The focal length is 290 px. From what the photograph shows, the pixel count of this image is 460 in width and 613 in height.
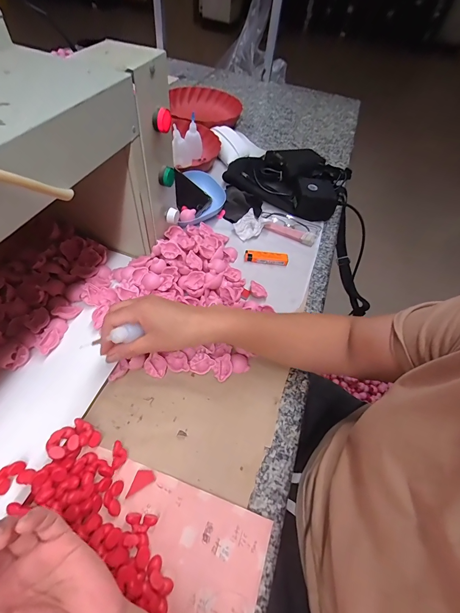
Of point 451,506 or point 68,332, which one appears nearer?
point 451,506

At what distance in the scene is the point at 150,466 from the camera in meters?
0.337

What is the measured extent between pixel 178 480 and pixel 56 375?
20.7 cm

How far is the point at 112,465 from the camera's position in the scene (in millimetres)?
327

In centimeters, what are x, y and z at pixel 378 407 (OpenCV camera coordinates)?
(15.3, 10.4, 30.0)

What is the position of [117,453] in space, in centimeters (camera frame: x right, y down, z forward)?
(-13.1, 17.1, 33.8)

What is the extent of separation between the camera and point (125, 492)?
1.044 ft

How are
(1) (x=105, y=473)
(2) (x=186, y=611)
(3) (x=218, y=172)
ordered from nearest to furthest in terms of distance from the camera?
(2) (x=186, y=611) < (1) (x=105, y=473) < (3) (x=218, y=172)

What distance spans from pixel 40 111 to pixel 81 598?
1.224 ft

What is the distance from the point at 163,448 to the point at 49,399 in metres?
0.161

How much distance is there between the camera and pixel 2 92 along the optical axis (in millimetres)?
252

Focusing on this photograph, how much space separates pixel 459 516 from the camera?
19.4cm

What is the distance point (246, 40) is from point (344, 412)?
1.715m

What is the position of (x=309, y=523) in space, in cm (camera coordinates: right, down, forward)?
(9.2, 25.1, 33.6)

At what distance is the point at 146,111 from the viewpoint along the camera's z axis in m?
0.358

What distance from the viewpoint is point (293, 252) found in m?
0.576

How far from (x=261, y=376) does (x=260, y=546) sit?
0.617 feet

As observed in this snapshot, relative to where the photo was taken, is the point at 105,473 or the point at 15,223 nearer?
the point at 15,223

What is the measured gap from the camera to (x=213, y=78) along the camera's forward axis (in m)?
1.176

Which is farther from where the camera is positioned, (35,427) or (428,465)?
(35,427)

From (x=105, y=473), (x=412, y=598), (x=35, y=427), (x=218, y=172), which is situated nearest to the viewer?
(x=412, y=598)

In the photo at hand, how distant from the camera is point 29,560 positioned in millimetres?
221

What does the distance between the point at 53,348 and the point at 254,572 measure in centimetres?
35.1
